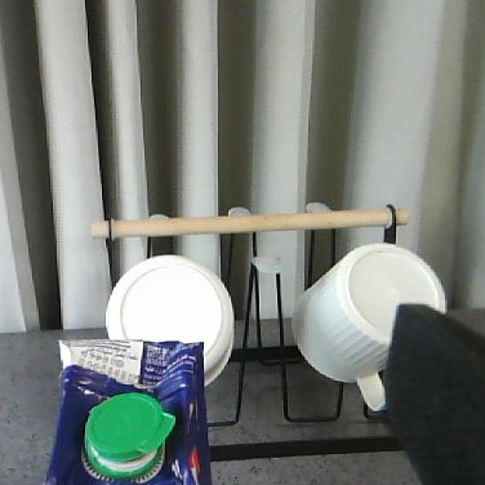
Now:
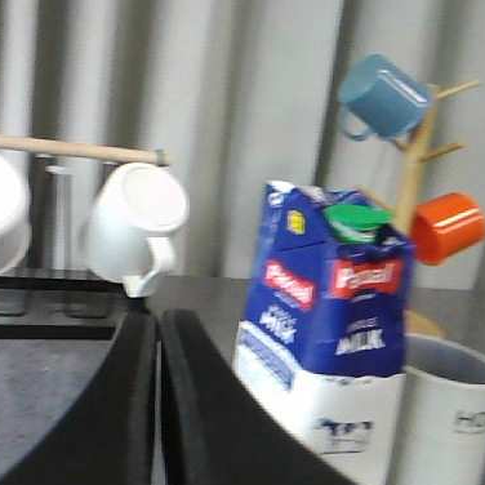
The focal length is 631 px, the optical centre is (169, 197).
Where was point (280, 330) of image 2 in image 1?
out of view
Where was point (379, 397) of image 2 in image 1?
out of view
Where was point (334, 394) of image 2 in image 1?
out of view
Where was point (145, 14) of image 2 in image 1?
[346, 3]
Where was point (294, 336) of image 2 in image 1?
out of view
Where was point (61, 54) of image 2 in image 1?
[245, 77]
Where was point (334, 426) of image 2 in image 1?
out of view
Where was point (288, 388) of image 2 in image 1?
out of view
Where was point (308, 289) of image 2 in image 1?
out of view
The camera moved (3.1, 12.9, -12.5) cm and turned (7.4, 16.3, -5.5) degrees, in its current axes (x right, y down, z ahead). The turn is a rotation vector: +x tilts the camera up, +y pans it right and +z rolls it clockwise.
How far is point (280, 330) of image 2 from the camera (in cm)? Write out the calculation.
Same point in image 1: out of view, so can't triangulate
Depth: about 36.5 cm
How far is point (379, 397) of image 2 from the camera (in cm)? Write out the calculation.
Same point in image 1: out of view, so can't triangulate
Depth: about 35.7 cm
